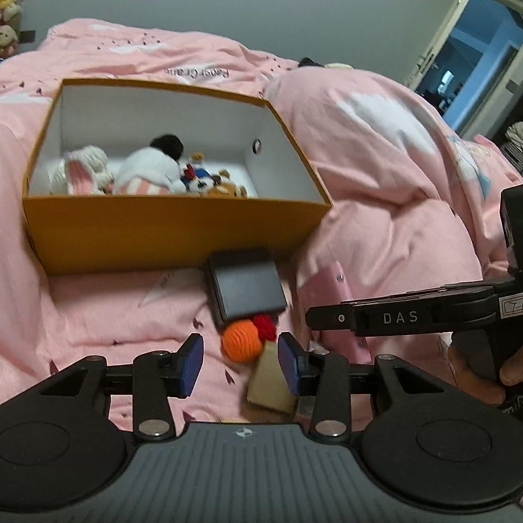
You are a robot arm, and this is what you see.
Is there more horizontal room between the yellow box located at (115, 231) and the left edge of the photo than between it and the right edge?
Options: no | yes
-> no
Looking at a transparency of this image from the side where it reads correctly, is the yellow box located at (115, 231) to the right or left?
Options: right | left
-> left
